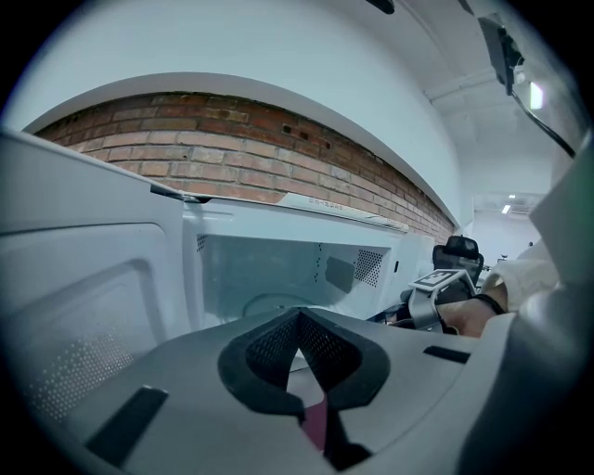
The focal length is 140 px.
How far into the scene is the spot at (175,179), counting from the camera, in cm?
The spot at (175,179) sits about 35.6 centimetres away.
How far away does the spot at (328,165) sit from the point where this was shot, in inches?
I'd estimate 22.4 inches.
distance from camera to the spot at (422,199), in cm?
Close to 99.2 centimetres.
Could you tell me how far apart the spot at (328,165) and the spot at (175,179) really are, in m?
Approximately 0.589 metres.
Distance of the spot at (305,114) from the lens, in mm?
I'd say 439 millimetres.
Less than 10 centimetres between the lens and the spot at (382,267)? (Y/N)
N
